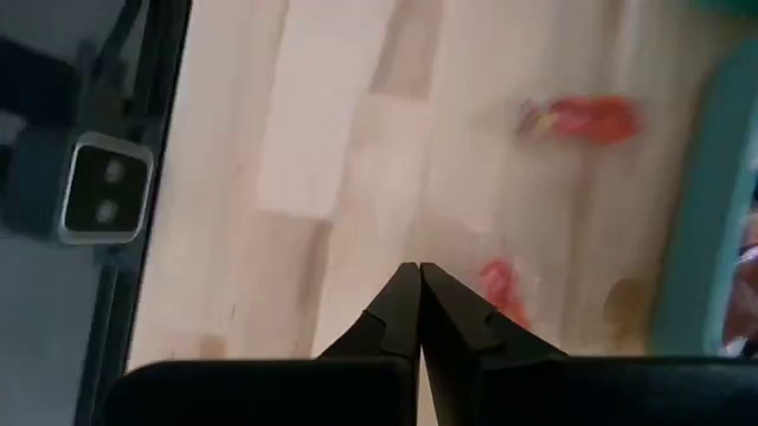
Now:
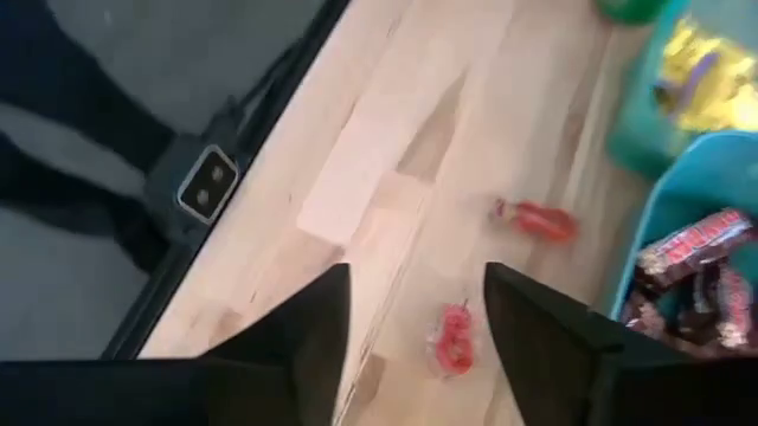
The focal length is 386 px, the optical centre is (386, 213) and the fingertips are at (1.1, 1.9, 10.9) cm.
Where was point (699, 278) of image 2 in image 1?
out of view
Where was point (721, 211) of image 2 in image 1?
out of view
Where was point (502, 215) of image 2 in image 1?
[534, 127]
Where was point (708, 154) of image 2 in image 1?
out of view
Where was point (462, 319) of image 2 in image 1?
[506, 280]
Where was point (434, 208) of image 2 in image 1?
[438, 136]
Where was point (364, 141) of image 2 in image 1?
[315, 54]
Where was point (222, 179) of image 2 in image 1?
[125, 176]
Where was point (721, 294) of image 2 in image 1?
out of view
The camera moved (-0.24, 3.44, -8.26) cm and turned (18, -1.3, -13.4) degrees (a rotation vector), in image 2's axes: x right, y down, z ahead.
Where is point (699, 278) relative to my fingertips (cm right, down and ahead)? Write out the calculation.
Same point in image 1: out of view, so can't triangulate
Depth by eye: about 23.9 cm
Right of the camera: about 19.6 cm
Down from the camera: about 4.1 cm
From the fingertips = (right, down, depth) - fingertips = (19.6, 4.1, 23.9) - (1.1, 1.9, 10.9) = (18.5, 2.2, 13.0) cm
Between the fingers? no
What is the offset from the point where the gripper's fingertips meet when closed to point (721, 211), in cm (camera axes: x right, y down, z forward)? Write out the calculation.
Same point in image 1: out of view, so can't triangulate
Depth by eye: about 25.0 cm
Right of the camera: about 22.0 cm
Down from the camera: about -0.2 cm
From the fingertips = (right, down, depth) - fingertips = (22.0, -0.2, 25.0) - (1.1, 1.9, 10.9) = (20.9, -2.1, 14.1) cm
Between the fingers? no
